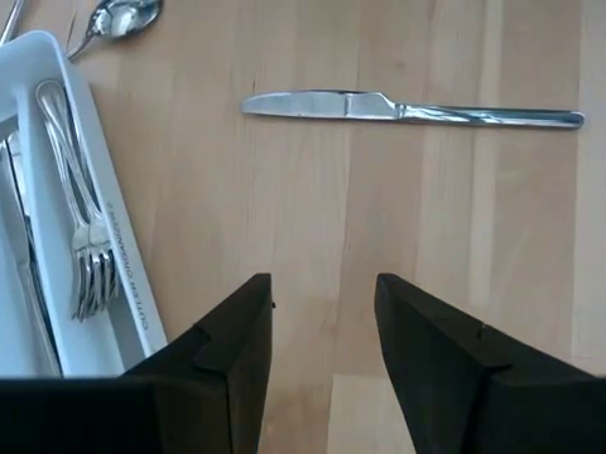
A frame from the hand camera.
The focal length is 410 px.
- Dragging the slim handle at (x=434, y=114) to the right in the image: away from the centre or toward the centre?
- away from the centre
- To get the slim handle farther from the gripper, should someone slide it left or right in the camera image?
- right
